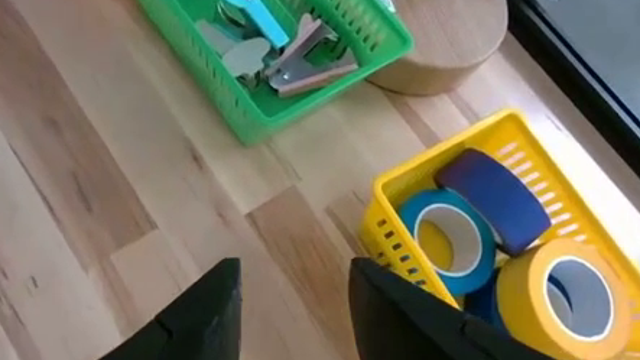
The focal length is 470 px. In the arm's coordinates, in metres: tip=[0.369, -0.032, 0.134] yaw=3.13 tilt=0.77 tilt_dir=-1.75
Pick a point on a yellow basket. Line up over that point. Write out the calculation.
Yellow basket: pixel (567, 193)
Where the gripper would land: (233, 339)
Gap right in the picture ≈ 0.178 m
Gap up in the picture ≈ 0.076 m
Picture right, in the arm's axes = (cos(yaw), sin(yaw)) = (cos(3.13), sin(3.13)) = (-1.000, 0.012)
Picture up, in the arm's axes = (-sin(yaw), cos(yaw)) = (-0.012, -1.000)
Move = gap right × picture right + gap up × picture up = 0.178 × (-1.000, 0.012) + 0.076 × (-0.012, -1.000) = (-0.179, -0.074) m
New position = tip + move = (0.369, -0.032) + (-0.179, -0.074) = (0.190, -0.106) m
Length of the move = √((-0.179)² + (-0.074)²) = 0.194 m
Lined up before the move (within 0.02 m)? 0.194 ≥ 0.02, so no
